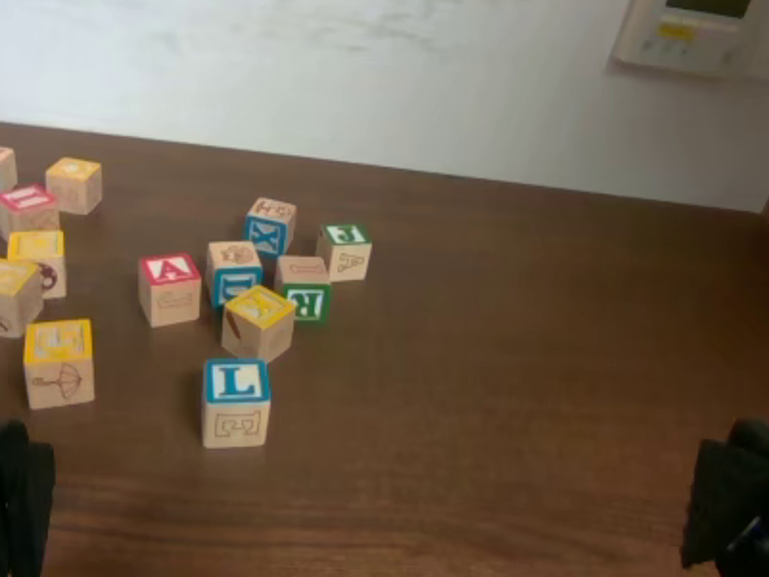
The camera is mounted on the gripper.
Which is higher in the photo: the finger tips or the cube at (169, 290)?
the cube at (169, 290)

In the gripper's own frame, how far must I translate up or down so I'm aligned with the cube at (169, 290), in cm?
11.3 cm down

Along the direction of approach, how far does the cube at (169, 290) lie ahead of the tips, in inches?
9.7 in

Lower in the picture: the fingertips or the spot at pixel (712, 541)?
the spot at pixel (712, 541)

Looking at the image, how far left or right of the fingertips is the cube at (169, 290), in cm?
10.2 cm to the left

